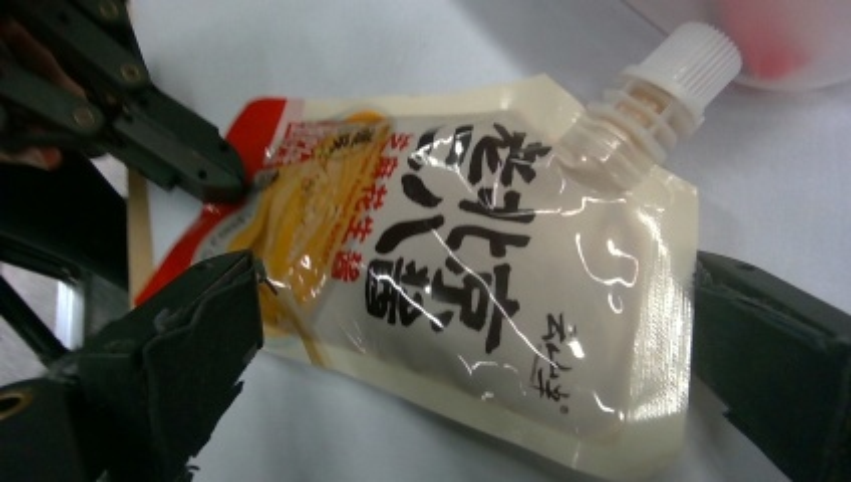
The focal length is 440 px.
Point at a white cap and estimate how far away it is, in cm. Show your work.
Position in the image: (693, 65)
Edge pixels: (660, 44), (719, 89)
Size in pixels = sqrt((719 - 660)^2 + (89 - 44)^2) = 74 px
True size ≈ 1.6 cm
Distance from the camera = focal length * true size / size in pixels = 440 * 1.6 / 74 = 9.5 cm
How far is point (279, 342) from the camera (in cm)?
12.2
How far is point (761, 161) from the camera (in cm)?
10.4
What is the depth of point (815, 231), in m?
0.095
